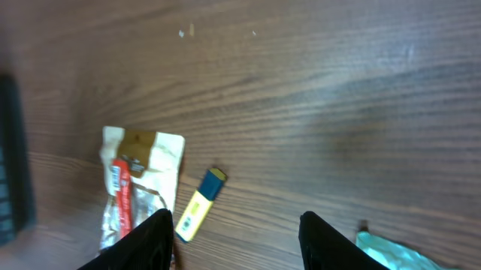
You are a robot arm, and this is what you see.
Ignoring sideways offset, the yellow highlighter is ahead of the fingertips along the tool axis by 0.16 m.
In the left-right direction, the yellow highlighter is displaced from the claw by 0.05 m left.
